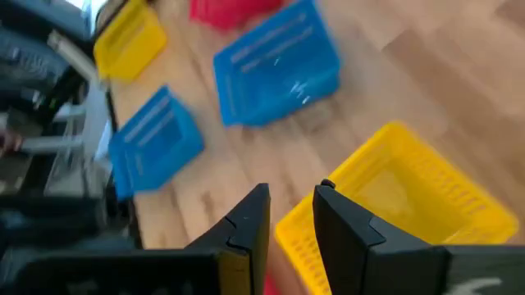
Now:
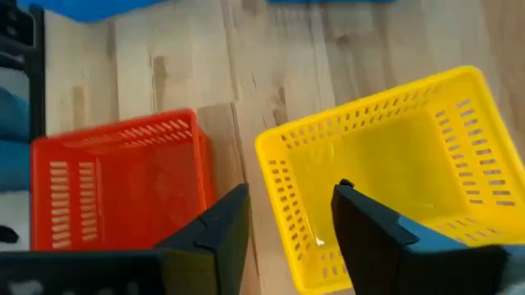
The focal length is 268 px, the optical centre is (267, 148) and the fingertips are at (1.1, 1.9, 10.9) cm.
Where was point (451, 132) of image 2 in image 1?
[418, 165]
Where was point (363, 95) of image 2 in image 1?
[344, 159]
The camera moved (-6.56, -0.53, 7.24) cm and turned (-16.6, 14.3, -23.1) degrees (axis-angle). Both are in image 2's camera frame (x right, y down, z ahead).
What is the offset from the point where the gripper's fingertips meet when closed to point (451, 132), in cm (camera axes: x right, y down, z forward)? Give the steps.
Same point in image 1: (418, 165)
Lens distortion: small
Corrected for the turn = (418, 165) rotated by (16.6, -14.3, 23.1) degrees = (338, 130)
Disparity in x = 338 − 451 = -113 px
Pixels from centre = 338 − 267 = 71 px
Depth = (focal length × move right − pixels from centre × move ahead) / disparity = (268 × (-6.56) − 71 × 7.24) / (-113) = (-1758.08 − 514.04) / (-113) = -2272.12 / (-113) = 20.1 cm
Right of the camera ≈ 14.0 cm
Down from the camera ≈ -1.2 cm
Offset = (right, down, depth) − fingertips = (14.0, -1.2, 20.1) − (1.1, 1.9, 10.9) = (12.9, -3.1, 9.2) cm
Between the fingers? no
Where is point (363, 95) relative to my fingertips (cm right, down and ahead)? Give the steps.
Same point in image 1: (344, 159)
Lens distortion: small
Corrected for the turn = (344, 159) rotated by (16.6, -14.3, 23.1) degrees = (282, 99)
Disparity in x = 282 − 363 = -81 px
Pixels from centre = 282 − 267 = 15 px
Depth = (focal length × move right − pixels from centre × move ahead) / disparity = (268 × (-6.56) − 15 × 7.24) / (-81) = (-1758.08 − 108.6) / (-81) = -1866.68 / (-81) = 23.0 cm
Right of the camera = (x − centre x) × depth / focal length = (363 − 267) × 23.0 / 268 = 8.2 cm
Down from the camera = (y − centre y) × depth / focal length = (95 − 148) × 23.0 / 268 = -4.5 cm
Offset = (right, down, depth) − fingertips = (8.2, -4.5, 23.0) − (1.1, 1.9, 10.9) = (7.1, -6.4, 12.1) cm
Between the fingers? no
